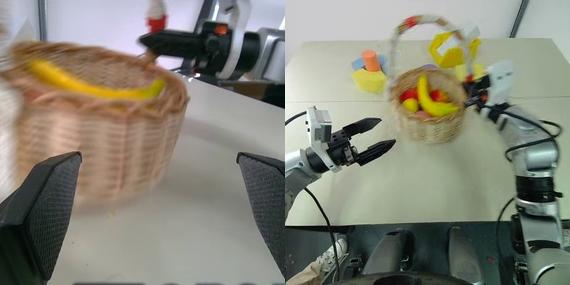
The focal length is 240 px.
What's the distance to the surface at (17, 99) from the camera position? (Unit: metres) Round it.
0.15 meters
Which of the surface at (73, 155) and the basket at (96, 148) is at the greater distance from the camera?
the basket at (96, 148)
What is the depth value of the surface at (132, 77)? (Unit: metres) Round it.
0.29 meters
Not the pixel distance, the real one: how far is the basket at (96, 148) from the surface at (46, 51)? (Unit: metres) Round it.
0.16 meters
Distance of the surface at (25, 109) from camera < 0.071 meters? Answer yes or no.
no
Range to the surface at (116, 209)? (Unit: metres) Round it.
0.25 meters
